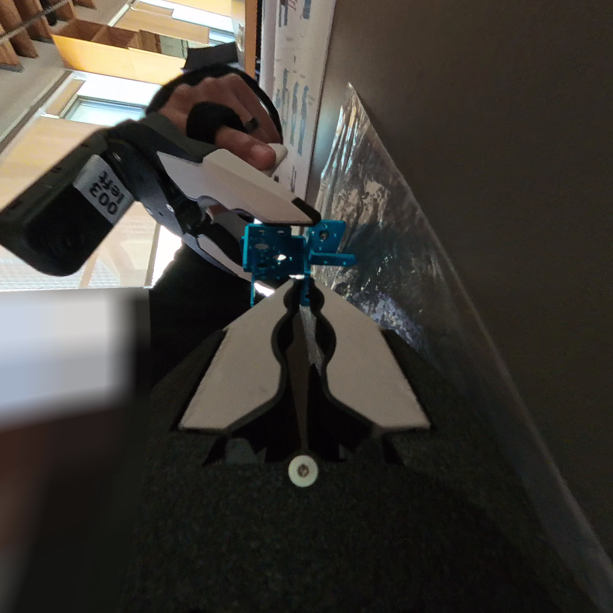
Of the surface at (14,114) and the surface at (227,383), which sits deeper in the scene?
A. the surface at (227,383)
B. the surface at (14,114)
B

Estimate how far from the lens the surface at (413,101) is.
A. 5.0 cm
B. 1.2 cm
C. 10.1 cm
D. 2.4 cm
C

How far off is the surface at (328,443) from whoever took this picture?
A. 70.3 cm
B. 38.7 cm
C. 21.3 cm
D. 127.7 cm
C

The surface at (344,137) vs the surface at (16,18), which is nearer the lens?
A. the surface at (344,137)
B. the surface at (16,18)
A

More than 4 cm between the camera and the surface at (529,160)?
A. Yes
B. No
A

Distance of the surface at (14,114) relative to the surface at (529,160)?
A. 448.4 cm
B. 985.0 cm
C. 204.2 cm
D. 2163.6 cm
A

